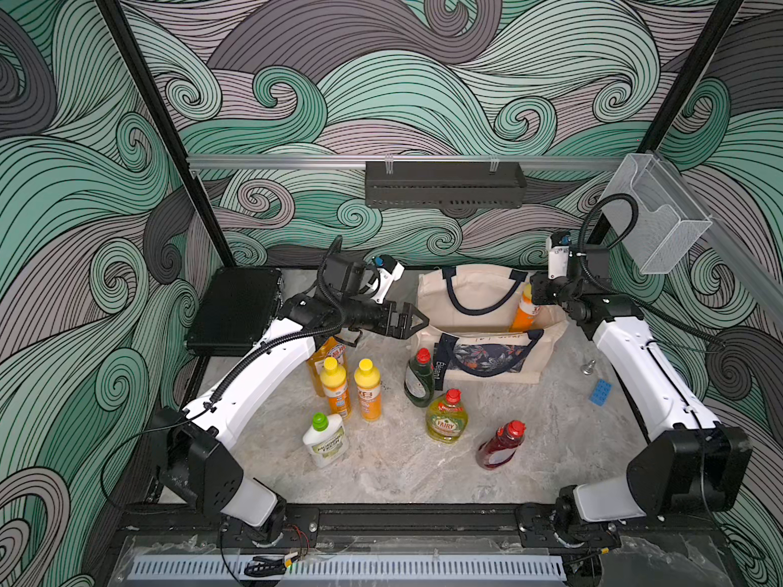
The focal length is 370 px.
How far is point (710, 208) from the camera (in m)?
0.772
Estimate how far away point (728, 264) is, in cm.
69.9
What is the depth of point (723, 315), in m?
0.746
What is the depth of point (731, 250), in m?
0.694
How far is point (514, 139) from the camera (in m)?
0.942
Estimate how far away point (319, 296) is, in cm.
60.0
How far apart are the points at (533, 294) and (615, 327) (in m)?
0.218
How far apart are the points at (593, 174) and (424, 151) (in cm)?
47.9
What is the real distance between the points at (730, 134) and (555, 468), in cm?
78.3
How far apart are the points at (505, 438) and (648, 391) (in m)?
0.300
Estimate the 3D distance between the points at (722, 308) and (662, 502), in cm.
53.1
